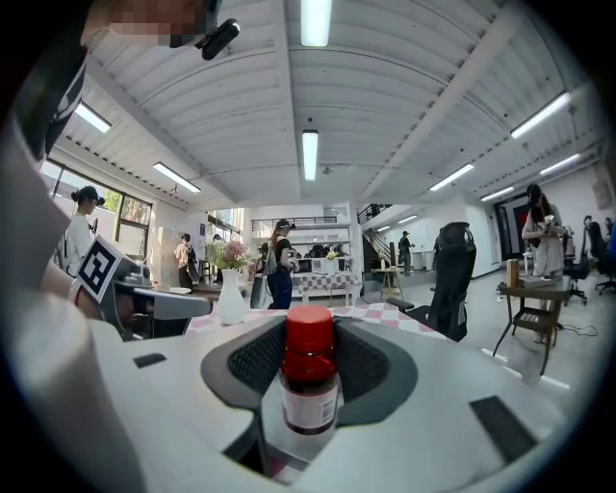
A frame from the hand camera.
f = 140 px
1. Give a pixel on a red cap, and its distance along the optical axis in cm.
(309,329), 9 centimetres
